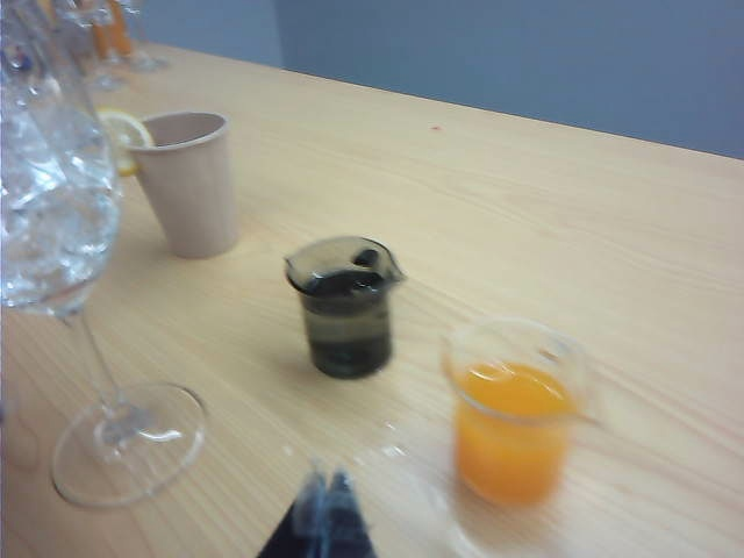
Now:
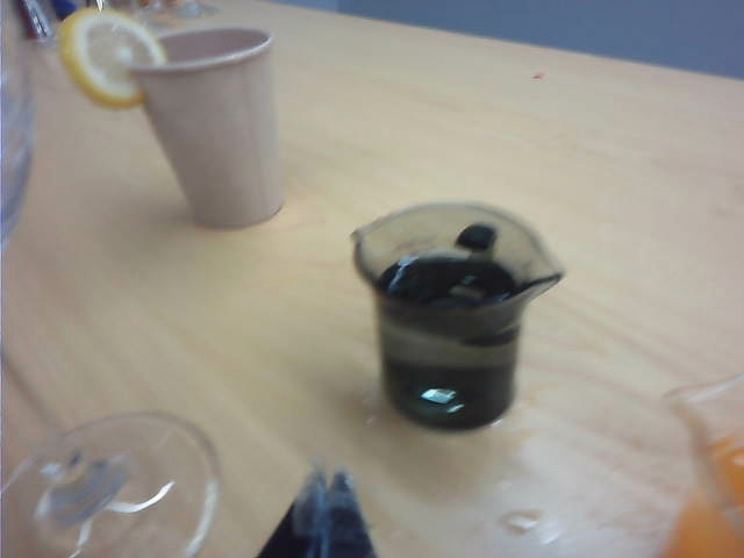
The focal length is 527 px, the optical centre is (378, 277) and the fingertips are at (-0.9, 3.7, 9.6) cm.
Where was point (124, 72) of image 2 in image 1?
[125, 152]
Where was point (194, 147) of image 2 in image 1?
[175, 201]
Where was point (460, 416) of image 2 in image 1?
[357, 369]
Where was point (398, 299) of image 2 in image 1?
[314, 298]
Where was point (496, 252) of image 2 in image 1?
[377, 266]
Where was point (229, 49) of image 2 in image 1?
[198, 132]
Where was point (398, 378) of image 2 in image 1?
[319, 350]
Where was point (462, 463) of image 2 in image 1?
[357, 396]
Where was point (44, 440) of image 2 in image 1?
[108, 390]
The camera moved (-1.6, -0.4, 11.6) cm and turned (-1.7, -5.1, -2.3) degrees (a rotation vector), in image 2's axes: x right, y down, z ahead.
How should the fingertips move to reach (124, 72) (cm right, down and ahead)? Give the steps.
In image 1: (125, 152)
Lens distortion: small
With the camera's turn undone = (125, 152) rotated by (1.7, 5.1, 2.3) degrees = (184, 131)
Parallax in x = 184 − 124 = 60 px
Pixels from centre = 184 − 378 = -194 px
Depth = (focal length × move right − pixels from centre × move ahead) ÷ parallax = (527 × (-1.6) − (-194) × 11.6) ÷ 60 = (-843.2 − (-2250.4)) ÷ 60 = 1407.2 ÷ 60 = 23.5 cm
Right of the camera = (x − centre x) × depth ÷ focal length = (124 − 378) × 23.5 ÷ 527 = -11.3 cm
Down from the camera = (y − centre y) × depth ÷ focal length = (72 − 277) × 23.5 ÷ 527 = -9.1 cm
From the fingertips = (right, down, depth) − fingertips = (-11.3, -9.1, 23.5) − (-0.9, 3.7, 9.6) = (-10.4, -12.8, 13.9) cm
Between the fingers? no
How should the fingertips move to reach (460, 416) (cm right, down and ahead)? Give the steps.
In image 1: (357, 369)
Lens distortion: small
With the camera's turn undone = (357, 369) rotated by (1.7, 5.1, 2.3) degrees = (401, 353)
Parallax in y = 353 − 416 = -63 px
Pixels from centre = 353 − 277 = 76 px
Depth = (focal length × move down − pixels from centre × move ahead) ÷ parallax = (527 × (-0.4) − 76 × 11.6) ÷ (-63) = (-210.8 − 881.6) ÷ (-63) = -1092.4 ÷ (-63) = 17.3 cm
Right of the camera = (x − centre x) × depth ÷ focal length = (460 − 378) × 17.3 ÷ 527 = 2.7 cm
Down from the camera = (y − centre y) × depth ÷ focal length = (416 − 277) × 17.3 ÷ 527 = 4.6 cm
From the fingertips = (right, down, depth) − fingertips = (2.7, 4.6, 17.3) − (-0.9, 3.7, 9.6) = (3.6, 0.9, 7.7) cm
Between the fingers? no
